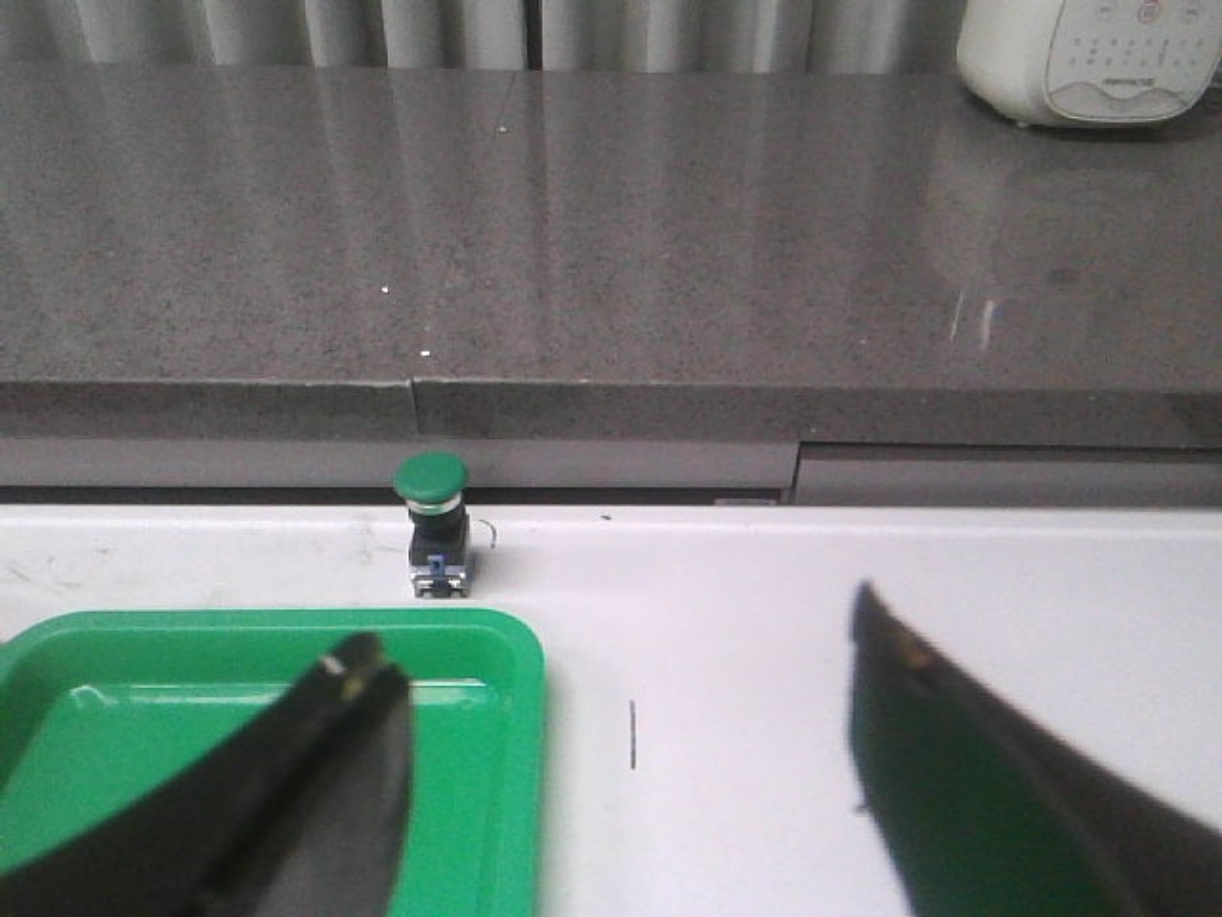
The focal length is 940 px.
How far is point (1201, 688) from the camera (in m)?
0.47
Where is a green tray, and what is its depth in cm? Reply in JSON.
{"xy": [117, 698], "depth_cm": 46.2}
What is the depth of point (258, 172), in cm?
77.6
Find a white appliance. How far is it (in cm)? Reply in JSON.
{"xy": [1051, 62], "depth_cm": 81.7}
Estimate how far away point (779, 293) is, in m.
0.62
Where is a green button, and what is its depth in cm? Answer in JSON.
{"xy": [430, 478], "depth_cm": 48.8}
